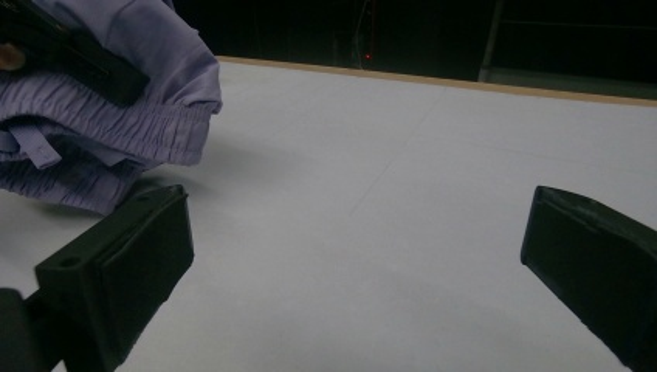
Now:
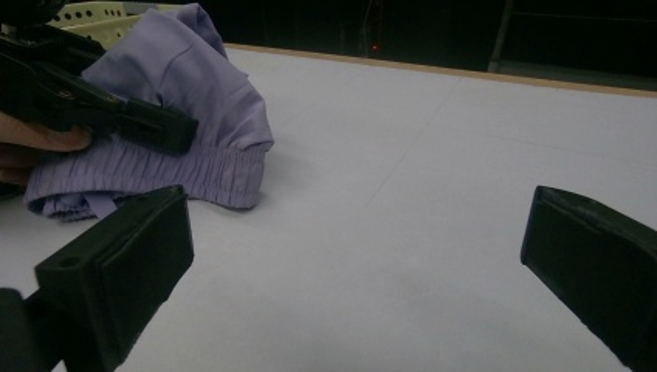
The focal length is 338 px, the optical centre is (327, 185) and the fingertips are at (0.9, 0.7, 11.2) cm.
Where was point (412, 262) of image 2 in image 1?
[400, 268]
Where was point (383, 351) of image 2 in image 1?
[366, 355]
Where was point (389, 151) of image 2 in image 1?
[375, 160]
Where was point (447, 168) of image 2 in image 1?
[431, 176]
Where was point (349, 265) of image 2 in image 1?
[335, 271]
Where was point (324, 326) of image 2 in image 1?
[306, 332]
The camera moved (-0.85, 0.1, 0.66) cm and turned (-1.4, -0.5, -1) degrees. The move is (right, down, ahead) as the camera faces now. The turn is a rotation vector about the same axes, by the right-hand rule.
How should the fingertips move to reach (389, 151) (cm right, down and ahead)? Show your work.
Match in image 1: (375, 160)
Lens distortion: small, but the parallax is too slight for a reliable depth
Depth: about 27.0 cm
Right of the camera = (x - centre x) * depth / focal length = (389 - 327) * 27.0 / 338 = 5.0 cm
Down from the camera = (y - centre y) * depth / focal length = (151 - 185) * 27.0 / 338 = -2.7 cm
Offset = (right, down, depth) - fingertips = (5.0, -2.7, 27.0) - (0.9, 0.7, 11.2) = (4.1, -3.4, 15.8) cm
Between the fingers? no
